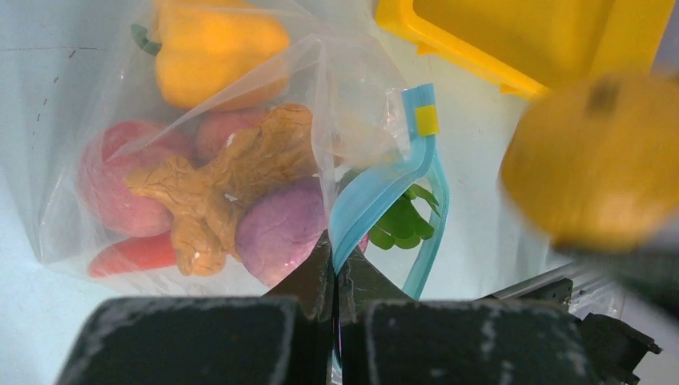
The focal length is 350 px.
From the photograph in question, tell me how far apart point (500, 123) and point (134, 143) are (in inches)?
14.98

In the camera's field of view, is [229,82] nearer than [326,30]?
Yes

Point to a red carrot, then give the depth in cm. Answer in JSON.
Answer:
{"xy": [132, 252], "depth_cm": 23.4}

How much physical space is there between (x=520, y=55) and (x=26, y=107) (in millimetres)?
457

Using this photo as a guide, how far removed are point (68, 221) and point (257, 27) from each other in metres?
0.186

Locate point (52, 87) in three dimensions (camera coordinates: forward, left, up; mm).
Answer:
(217, 185, 67)

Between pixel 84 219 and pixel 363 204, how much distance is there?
0.229m

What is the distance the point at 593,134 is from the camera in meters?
0.100

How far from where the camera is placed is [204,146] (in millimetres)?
212

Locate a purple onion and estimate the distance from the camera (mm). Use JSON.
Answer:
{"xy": [281, 228], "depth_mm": 185}

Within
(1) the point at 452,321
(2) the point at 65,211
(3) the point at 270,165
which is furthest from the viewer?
(2) the point at 65,211

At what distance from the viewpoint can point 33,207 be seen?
227 millimetres

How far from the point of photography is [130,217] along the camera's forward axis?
21.4 cm

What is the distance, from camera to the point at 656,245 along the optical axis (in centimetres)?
10.9

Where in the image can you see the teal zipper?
[375,196]

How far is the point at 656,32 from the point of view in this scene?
0.415 meters

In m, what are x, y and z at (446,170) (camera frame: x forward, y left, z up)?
(0.390, -0.118, 0.025)

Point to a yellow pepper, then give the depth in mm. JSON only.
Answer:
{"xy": [212, 48], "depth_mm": 209}

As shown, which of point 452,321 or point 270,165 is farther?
point 270,165

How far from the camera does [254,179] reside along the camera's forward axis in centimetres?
20.4

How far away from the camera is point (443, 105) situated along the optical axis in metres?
0.367
